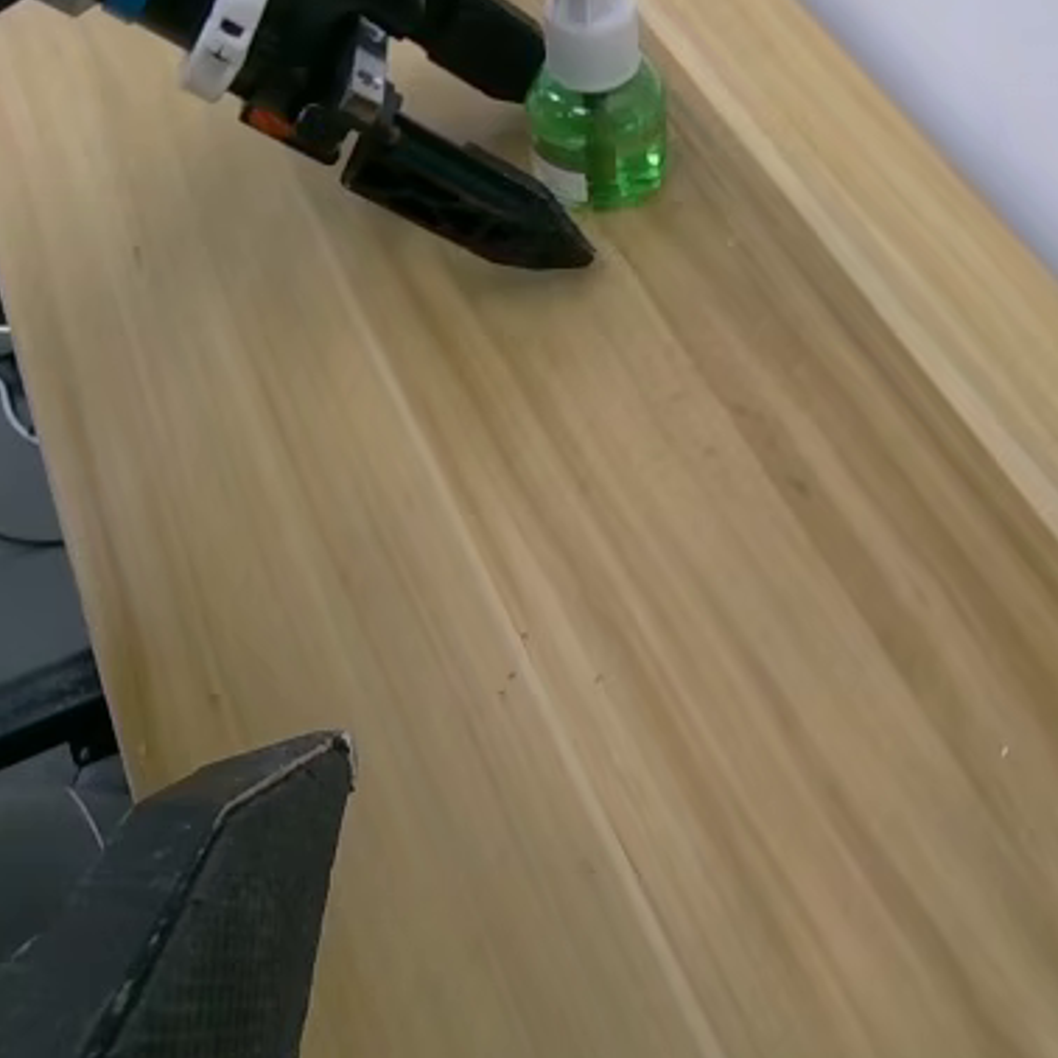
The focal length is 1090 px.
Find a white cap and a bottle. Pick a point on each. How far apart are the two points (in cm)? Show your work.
White cap: at (586, 20), depth ≈ 30.1 cm
Bottle: at (597, 116), depth ≈ 32.1 cm
Offset in the image plane ≈ 1.8 cm
Depth offset = 32.1 − 30.1 = 2.0 cm
Distance = √(offset in the image plane² + depth offset²) = √(1.8² + 2.0²) = 2.7 cm
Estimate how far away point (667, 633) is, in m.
0.267
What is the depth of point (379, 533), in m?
0.284
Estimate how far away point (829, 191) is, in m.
0.340
